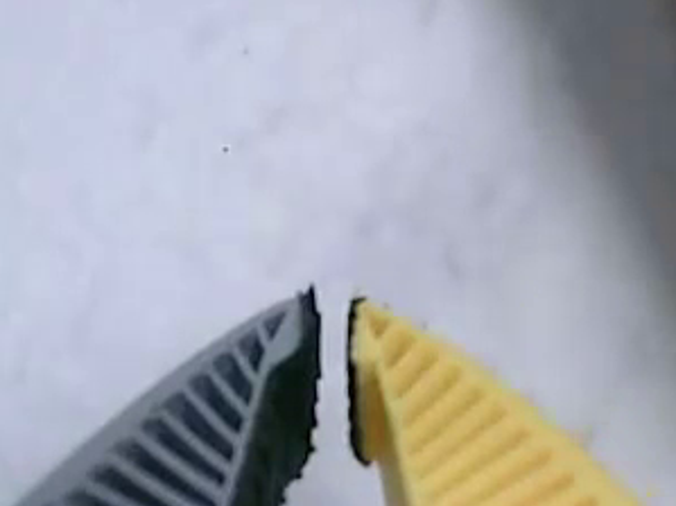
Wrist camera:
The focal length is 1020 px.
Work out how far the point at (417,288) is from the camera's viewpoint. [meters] 0.180
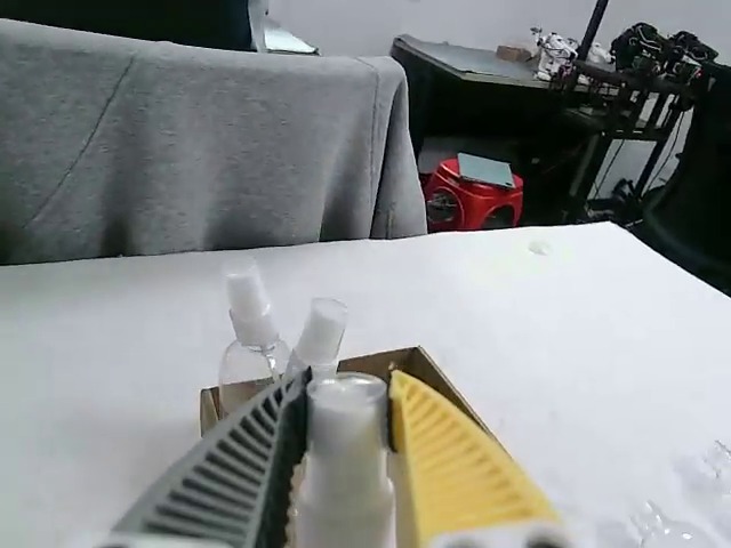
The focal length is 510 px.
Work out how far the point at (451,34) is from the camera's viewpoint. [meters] 1.981
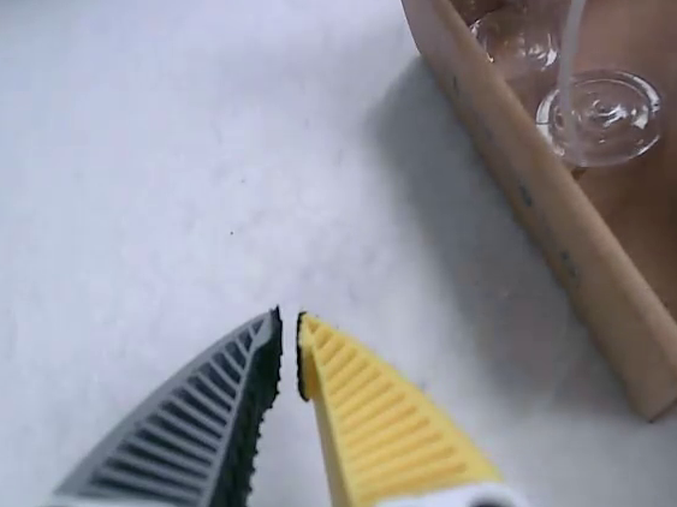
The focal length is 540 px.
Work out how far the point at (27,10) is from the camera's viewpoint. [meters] 0.357
